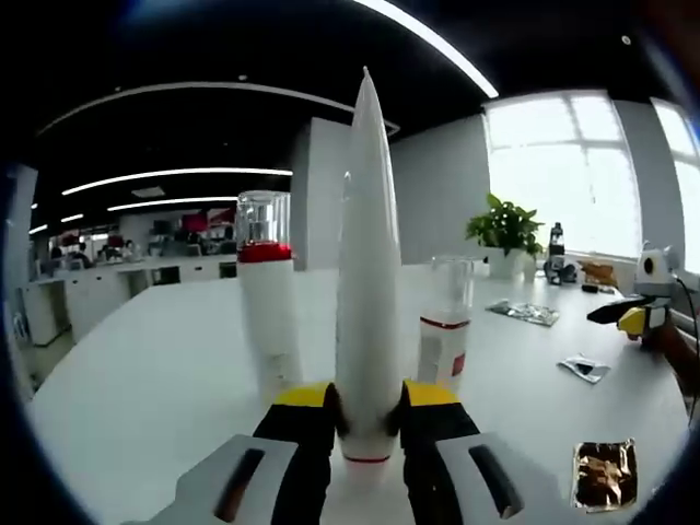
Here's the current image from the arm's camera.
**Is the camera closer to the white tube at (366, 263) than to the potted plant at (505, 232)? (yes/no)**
Yes

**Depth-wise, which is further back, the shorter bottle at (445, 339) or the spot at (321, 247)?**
The spot at (321, 247)

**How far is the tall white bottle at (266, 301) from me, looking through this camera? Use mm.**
142 mm

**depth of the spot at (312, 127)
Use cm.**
245.0 cm

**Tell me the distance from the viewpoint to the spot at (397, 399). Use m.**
0.088 m

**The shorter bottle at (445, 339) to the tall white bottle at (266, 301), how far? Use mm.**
116 mm

